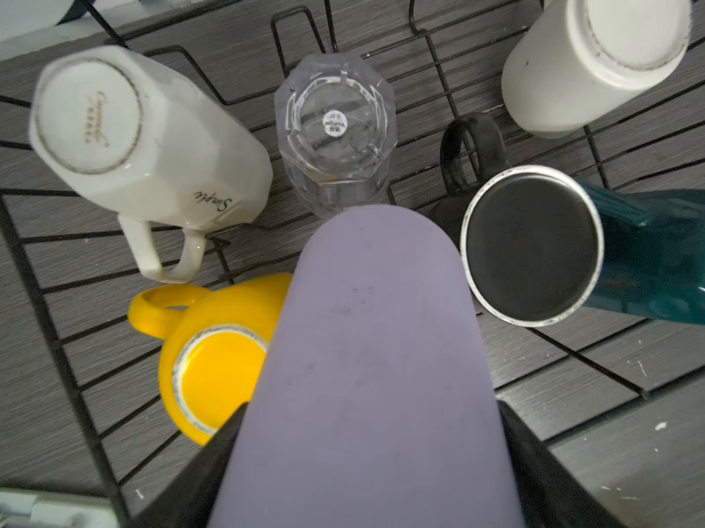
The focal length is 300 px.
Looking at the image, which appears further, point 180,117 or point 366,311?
point 180,117

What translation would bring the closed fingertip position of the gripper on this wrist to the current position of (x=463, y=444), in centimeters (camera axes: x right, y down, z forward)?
(1.7, -1.4, -3.7)

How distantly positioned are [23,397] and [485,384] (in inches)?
15.02

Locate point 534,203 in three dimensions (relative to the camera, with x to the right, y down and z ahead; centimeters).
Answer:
(9.6, -3.0, 14.8)

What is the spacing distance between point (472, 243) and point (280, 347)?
0.110 metres

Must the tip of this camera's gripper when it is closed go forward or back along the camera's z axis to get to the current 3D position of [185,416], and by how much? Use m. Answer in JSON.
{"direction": "forward", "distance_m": 0.052}

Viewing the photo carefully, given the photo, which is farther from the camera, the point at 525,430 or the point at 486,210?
the point at 486,210

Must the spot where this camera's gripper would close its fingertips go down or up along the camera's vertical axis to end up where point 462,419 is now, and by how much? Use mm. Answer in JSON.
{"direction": "up", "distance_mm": 17}

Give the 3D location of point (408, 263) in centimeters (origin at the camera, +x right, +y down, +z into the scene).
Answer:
(1.8, 0.0, 9.0)

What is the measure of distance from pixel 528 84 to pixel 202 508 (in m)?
0.277

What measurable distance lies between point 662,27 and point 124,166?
0.986ft

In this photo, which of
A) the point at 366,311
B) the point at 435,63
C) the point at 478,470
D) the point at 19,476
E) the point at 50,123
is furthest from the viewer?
the point at 19,476

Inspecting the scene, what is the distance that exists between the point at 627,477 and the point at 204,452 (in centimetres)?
40.0

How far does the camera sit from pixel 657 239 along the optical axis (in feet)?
0.506

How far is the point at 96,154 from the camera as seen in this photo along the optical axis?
0.131 m

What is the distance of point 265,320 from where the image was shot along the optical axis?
0.485ft

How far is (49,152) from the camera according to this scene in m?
0.130

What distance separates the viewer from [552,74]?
7.36 inches

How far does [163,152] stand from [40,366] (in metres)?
0.266

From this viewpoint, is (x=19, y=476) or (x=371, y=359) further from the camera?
(x=19, y=476)

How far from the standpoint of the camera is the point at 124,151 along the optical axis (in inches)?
5.13

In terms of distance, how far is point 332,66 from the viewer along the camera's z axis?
153mm

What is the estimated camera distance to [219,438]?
81mm

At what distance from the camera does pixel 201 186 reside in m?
0.156

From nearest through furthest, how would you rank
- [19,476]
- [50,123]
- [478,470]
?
1. [478,470]
2. [50,123]
3. [19,476]

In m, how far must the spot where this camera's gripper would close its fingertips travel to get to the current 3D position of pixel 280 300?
0.081

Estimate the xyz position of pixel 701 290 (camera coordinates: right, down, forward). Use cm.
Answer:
(17.9, 1.3, 14.0)
